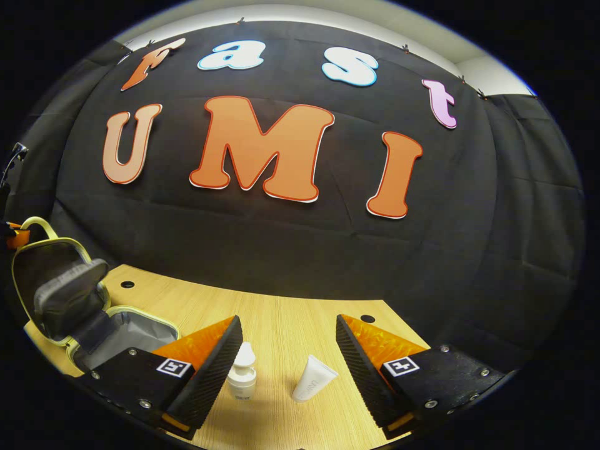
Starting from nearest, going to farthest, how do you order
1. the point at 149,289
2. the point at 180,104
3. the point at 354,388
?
the point at 354,388, the point at 180,104, the point at 149,289

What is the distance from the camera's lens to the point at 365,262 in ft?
2.02

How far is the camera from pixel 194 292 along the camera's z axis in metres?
0.57

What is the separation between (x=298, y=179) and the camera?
0.50 m

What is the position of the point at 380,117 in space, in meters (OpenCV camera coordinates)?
(0.231, -0.345, 0.475)

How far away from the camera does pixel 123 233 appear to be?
0.53 meters

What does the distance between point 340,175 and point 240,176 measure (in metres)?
0.25

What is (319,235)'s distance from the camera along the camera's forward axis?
0.57 m

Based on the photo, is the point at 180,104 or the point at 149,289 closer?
the point at 180,104

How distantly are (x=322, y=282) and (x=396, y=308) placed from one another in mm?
365

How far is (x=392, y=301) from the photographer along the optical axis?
68.9 centimetres

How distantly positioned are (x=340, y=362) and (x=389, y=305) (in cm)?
40.7

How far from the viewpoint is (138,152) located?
0.45 m

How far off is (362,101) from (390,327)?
30.16 inches

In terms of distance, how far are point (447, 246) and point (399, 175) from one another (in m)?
0.37

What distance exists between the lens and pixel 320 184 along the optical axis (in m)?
0.51

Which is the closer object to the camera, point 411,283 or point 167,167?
point 167,167

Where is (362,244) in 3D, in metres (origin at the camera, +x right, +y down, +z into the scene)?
(0.187, 0.062, 0.590)

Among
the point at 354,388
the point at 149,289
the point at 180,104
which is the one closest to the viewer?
the point at 354,388

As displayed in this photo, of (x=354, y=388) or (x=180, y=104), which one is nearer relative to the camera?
(x=354, y=388)

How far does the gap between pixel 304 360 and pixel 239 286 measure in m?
0.35

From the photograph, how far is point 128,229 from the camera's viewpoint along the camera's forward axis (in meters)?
0.52

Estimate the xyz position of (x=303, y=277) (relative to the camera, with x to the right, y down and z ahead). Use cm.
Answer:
(1.3, 18.1, 62.0)
